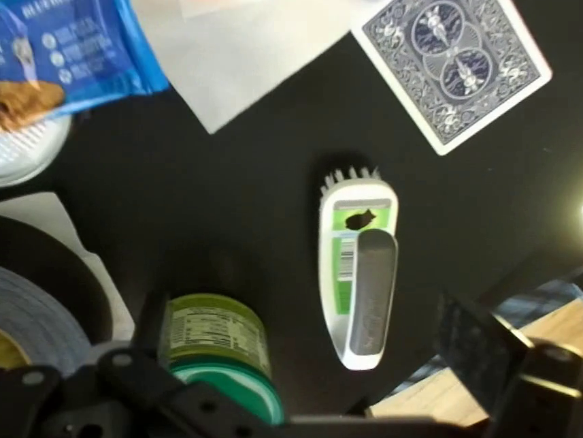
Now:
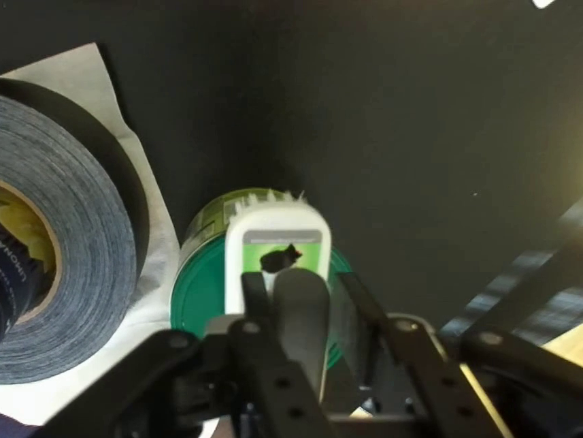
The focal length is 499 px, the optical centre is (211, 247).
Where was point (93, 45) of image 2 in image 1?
[52, 193]
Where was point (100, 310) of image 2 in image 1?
hidden
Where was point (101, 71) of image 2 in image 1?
[60, 211]
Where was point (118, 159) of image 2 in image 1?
[80, 280]
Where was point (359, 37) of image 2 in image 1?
[286, 178]
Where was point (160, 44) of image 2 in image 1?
[111, 184]
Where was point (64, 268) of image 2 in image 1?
hidden
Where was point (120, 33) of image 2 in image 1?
[76, 176]
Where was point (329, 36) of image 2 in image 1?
[260, 177]
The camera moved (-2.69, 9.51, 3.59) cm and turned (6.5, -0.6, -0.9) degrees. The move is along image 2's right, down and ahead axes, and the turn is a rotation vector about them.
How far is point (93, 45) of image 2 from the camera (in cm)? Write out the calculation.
Match in image 1: (52, 193)
Lens distortion: small
Corrected for the turn = (52, 193) rotated by (-6.5, 0.6, 0.9) degrees = (59, 247)
Disparity in y = 247 - 45 = 202 px
Pixels from centre = 247 - 247 = 0 px
Depth = (focal length * move down - pixels from centre * move ahead) / disparity = (499 * 9.51 - 0 * 3.59) / 202 = (4745.49 - 0) / 202 = 4745.49 / 202 = 23.5 cm
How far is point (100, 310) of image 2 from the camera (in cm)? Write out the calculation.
Match in image 1: hidden, so can't triangulate
Depth by eye: about 24.9 cm
